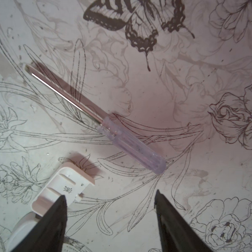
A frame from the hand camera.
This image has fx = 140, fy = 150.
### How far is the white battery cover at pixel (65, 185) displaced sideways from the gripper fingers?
43 millimeters left

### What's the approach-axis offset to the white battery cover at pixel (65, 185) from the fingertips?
37 millimeters

